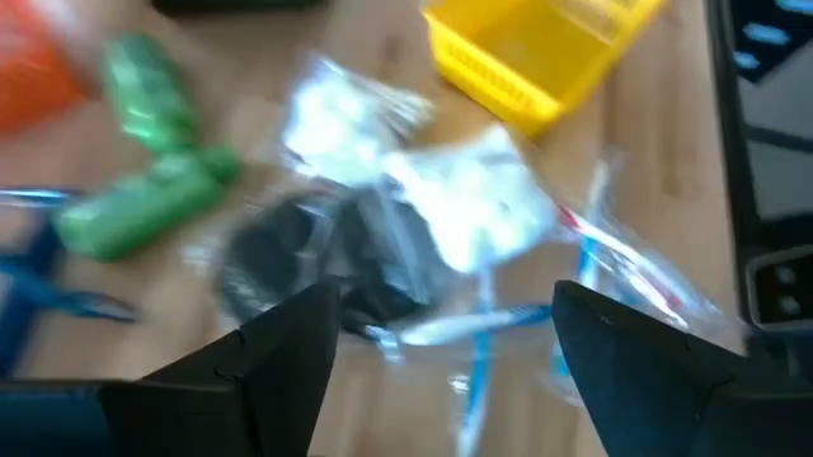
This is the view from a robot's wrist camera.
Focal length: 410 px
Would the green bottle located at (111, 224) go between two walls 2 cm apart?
no

